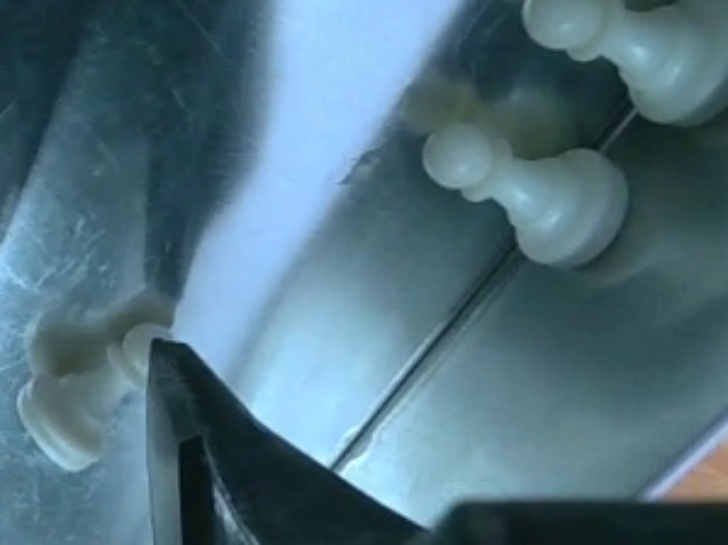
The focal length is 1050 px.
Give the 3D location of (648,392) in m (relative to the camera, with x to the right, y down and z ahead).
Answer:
(0.031, 0.014, 0.133)

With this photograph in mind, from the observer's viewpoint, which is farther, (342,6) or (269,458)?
(342,6)

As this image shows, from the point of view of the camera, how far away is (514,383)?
157 millimetres

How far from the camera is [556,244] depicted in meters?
0.14

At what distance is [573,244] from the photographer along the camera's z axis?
0.14 m

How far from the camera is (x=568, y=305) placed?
0.15 meters

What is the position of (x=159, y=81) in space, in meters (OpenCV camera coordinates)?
(-0.026, -0.024, 0.132)

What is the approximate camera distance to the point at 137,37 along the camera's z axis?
0.13 metres

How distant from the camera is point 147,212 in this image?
0.14 meters

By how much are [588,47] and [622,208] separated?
0.02 meters

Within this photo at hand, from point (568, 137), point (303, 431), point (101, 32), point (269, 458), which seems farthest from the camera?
point (303, 431)

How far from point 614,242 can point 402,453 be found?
0.165 ft

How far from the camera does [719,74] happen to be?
13.1 centimetres

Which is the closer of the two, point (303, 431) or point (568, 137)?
point (568, 137)

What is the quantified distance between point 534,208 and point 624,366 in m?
0.02

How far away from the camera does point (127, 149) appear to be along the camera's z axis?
0.449ft

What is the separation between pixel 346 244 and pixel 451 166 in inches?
0.77

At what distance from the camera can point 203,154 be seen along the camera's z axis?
139 mm

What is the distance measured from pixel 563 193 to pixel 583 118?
0.01m

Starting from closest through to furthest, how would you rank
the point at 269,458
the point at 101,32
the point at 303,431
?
the point at 269,458 < the point at 101,32 < the point at 303,431

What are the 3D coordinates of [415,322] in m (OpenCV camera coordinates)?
(0.007, 0.007, 0.164)

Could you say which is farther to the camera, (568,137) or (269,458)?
(568,137)
